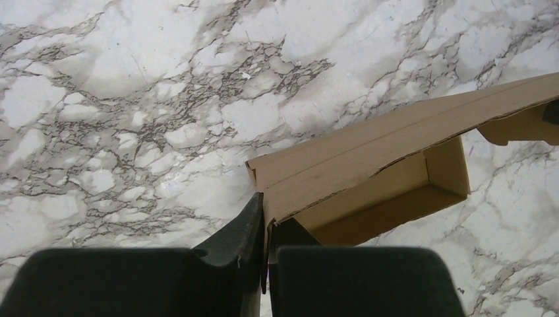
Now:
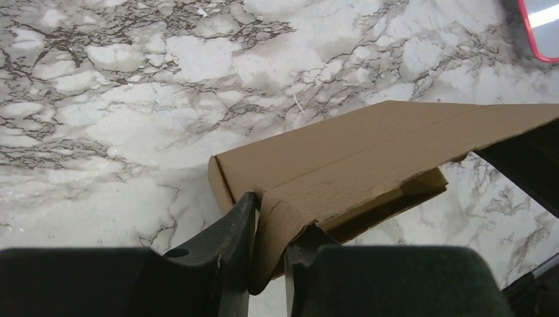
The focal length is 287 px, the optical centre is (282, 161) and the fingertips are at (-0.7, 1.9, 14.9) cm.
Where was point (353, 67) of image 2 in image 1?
[401, 83]
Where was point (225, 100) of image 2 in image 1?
[278, 149]
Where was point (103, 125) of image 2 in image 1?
[187, 193]
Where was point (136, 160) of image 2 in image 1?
[217, 216]
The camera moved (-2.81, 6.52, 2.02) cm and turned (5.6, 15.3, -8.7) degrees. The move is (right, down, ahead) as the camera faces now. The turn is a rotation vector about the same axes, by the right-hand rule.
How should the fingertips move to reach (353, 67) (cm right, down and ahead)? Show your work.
Match in image 1: (401, 83)
Lens distortion: small
With the camera's turn undone = (401, 83) rotated by (-5.6, -15.3, 8.7) degrees = (325, 129)
Disparity in y = 129 - 67 = 62 px
Pixels from centre = 129 - 161 = -32 px
Depth = (focal length · move down - pixels from centre · move ahead) / disparity = (287 · 6.52 - (-32) · 2.02) / 62 = (1871.24 - (-64.64)) / 62 = 1935.88 / 62 = 31.2 cm
Right of the camera ≈ 7.8 cm
Down from the camera ≈ -10.3 cm
Offset = (right, down, depth) - fingertips = (7.8, -10.3, 31.2) - (-0.7, 1.9, 14.9) = (8.5, -12.2, 16.3) cm
Between the fingers? no
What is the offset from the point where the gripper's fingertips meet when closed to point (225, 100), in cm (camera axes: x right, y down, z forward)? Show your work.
Match in image 1: (278, 149)
Lens distortion: small
With the camera's turn undone = (278, 149) rotated by (-5.6, -15.3, 8.7) degrees = (199, 171)
Disparity in y = 171 - 100 = 71 px
Pixels from centre = 171 - 161 = 10 px
Depth = (focal length · move down - pixels from centre · move ahead) / disparity = (287 · 6.52 - 10 · 2.02) / 71 = (1871.24 - 20.2) / 71 = 1851.04 / 71 = 26.1 cm
Right of the camera = (x - centre x) · depth / focal length = (225 - 282) · 26.1 / 287 = -5.2 cm
Down from the camera = (y - centre y) · depth / focal length = (100 - 161) · 26.1 / 287 = -5.5 cm
Offset = (right, down, depth) - fingertips = (-5.2, -5.5, 26.1) - (-0.7, 1.9, 14.9) = (-4.5, -7.4, 11.2) cm
Between the fingers? no
